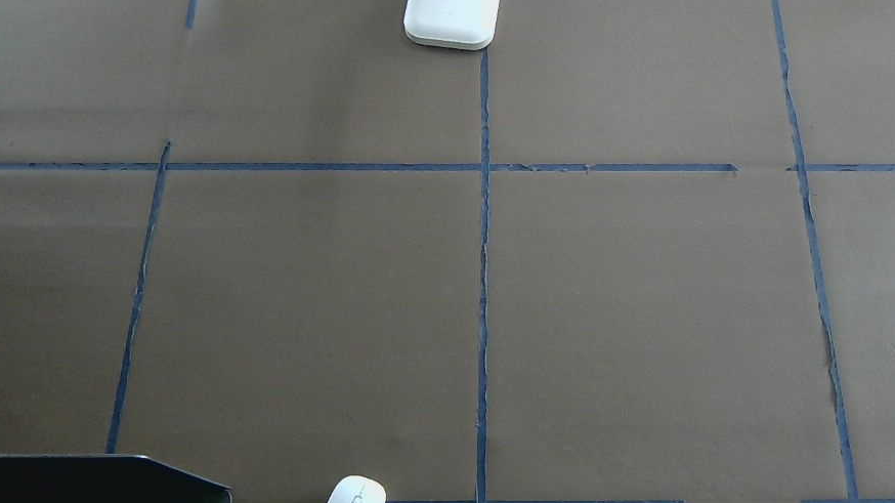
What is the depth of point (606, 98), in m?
0.935
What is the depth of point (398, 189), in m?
0.888
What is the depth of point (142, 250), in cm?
85.5
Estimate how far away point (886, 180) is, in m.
0.895
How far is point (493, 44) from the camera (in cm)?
96.2
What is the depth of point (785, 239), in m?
0.863
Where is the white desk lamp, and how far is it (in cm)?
(453, 1), 96.3 cm
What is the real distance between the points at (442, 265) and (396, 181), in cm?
12.6
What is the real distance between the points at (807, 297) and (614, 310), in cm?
22.8
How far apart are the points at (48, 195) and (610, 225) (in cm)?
69.1
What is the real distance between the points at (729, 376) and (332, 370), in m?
0.448
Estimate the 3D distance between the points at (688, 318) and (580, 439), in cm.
19.0
